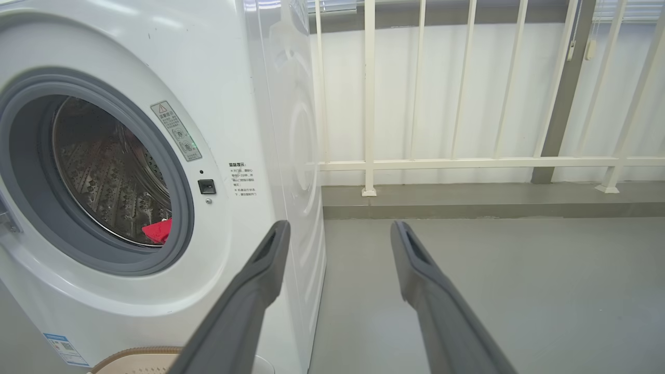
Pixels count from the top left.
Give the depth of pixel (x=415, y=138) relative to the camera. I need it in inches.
48.7 inches.
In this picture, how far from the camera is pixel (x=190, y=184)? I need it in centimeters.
36.1 centimeters.
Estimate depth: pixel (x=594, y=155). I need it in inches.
43.7 inches.
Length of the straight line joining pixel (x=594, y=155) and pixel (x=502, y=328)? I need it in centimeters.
106.1 centimeters.
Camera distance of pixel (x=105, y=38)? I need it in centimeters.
28.5 centimeters.
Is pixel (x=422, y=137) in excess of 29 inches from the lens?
Yes.
